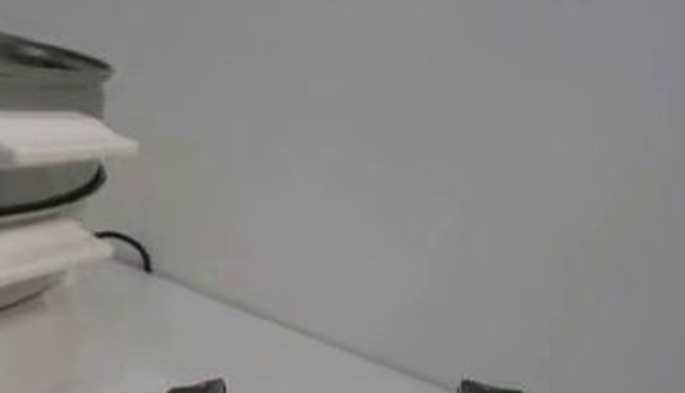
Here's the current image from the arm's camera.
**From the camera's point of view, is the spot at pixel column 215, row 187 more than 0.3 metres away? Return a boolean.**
True

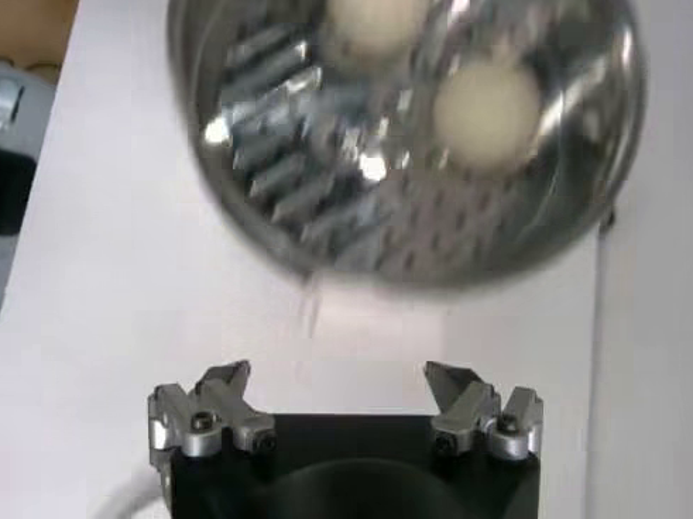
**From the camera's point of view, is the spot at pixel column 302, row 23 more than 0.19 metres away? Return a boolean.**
True

